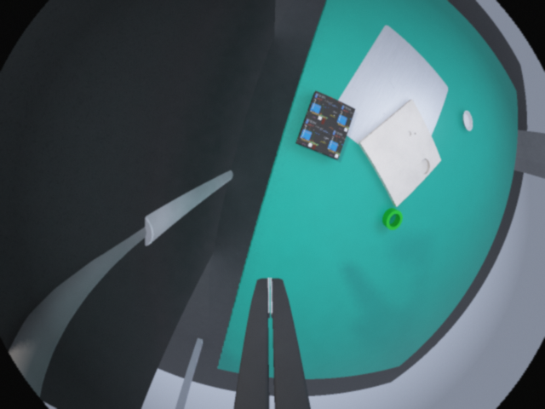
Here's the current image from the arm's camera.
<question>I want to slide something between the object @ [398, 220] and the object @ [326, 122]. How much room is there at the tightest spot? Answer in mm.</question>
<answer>172</answer>
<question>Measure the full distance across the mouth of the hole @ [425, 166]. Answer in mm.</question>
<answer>37</answer>
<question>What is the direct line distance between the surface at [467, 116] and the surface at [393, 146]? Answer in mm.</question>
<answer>348</answer>
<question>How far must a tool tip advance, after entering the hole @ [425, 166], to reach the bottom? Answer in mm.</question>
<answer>8</answer>
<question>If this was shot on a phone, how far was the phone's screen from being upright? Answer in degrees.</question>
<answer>74</answer>
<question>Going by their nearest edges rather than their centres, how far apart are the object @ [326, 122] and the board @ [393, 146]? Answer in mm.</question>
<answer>34</answer>
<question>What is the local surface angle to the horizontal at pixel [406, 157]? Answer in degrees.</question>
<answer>0</answer>
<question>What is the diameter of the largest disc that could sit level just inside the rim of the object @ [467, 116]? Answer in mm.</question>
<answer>55</answer>
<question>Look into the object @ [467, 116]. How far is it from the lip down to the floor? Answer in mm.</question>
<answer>9</answer>
